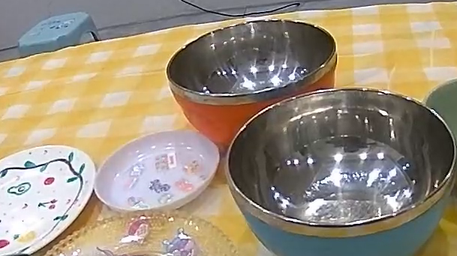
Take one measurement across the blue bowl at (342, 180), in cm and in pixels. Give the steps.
True span ≈ 12.2 cm
Edges: (240, 211), (456, 152)
Apparent span = √((456 − 240)² + (211 − 152)²) = 224 px
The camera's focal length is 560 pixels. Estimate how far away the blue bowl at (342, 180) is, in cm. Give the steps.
Distance from the camera = focal length × true span ÷ apparent span = 560 × 12.2 ÷ 224 = 30.5 cm
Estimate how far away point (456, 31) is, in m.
0.551
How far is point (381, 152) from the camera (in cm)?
33.5
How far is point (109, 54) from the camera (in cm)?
64.5
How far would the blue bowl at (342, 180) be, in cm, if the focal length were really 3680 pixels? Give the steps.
Distance from the camera = focal length × true span ÷ apparent span = 3680 × 12.2 ÷ 224 = 200.4 cm
